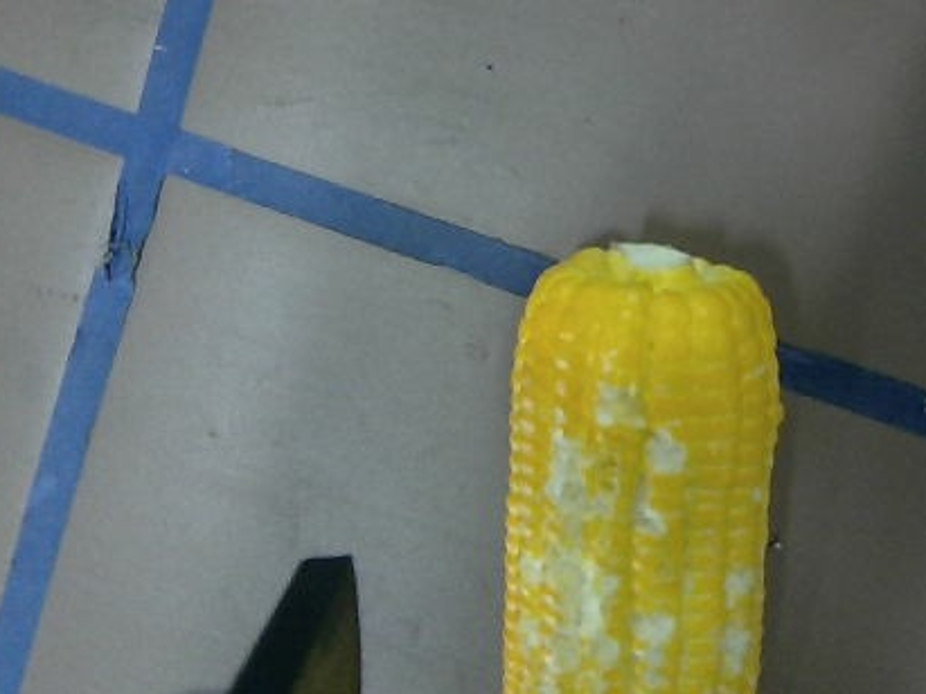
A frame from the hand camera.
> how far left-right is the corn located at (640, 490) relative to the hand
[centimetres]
For the corn located at (640, 490): 0.3 cm to the left.
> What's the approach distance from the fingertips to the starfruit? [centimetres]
I can't tell, because I don't see any starfruit.
